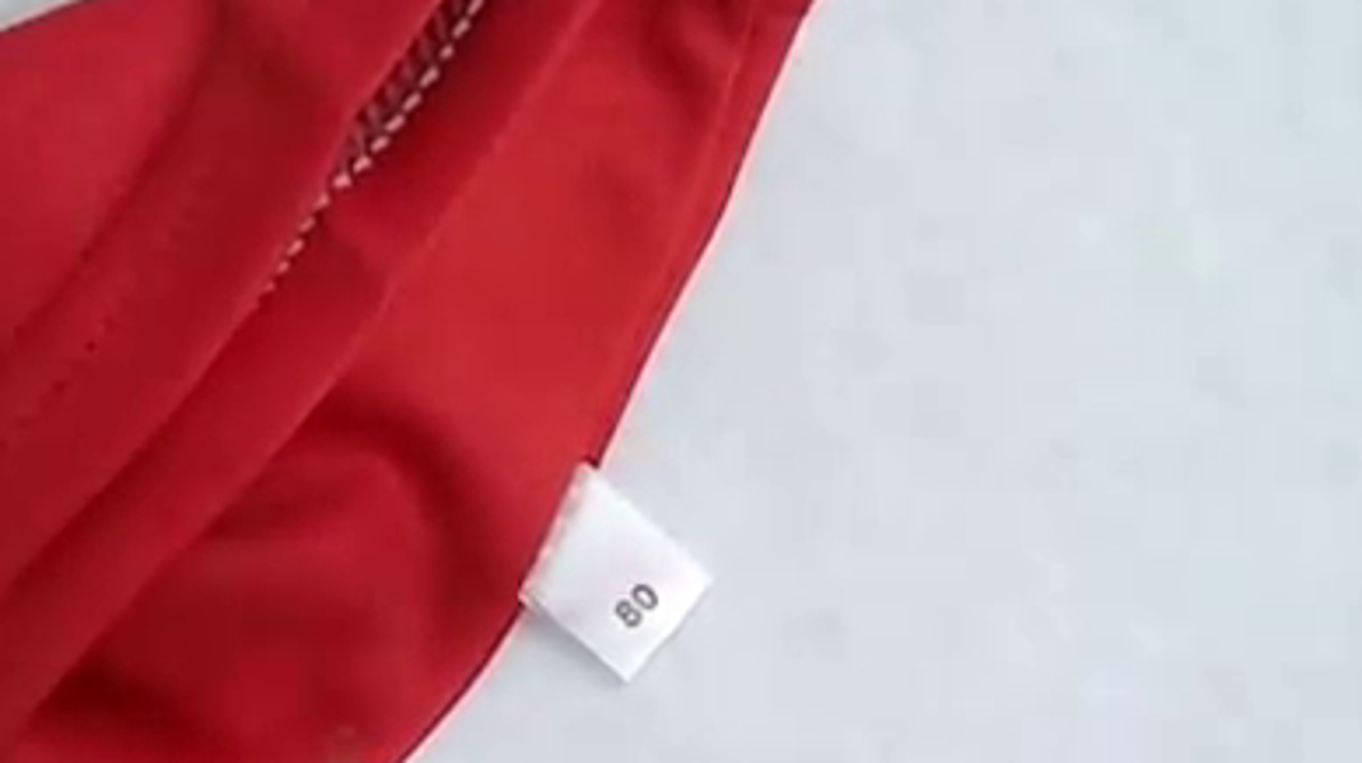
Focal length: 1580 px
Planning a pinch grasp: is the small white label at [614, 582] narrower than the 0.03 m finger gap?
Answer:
yes
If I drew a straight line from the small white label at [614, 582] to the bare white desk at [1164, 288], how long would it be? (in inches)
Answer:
Approximately 2.4 in.
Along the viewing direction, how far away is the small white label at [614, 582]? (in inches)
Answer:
The camera is 6.3 in from the small white label at [614, 582].
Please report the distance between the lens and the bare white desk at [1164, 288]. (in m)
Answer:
Approximately 0.153 m.
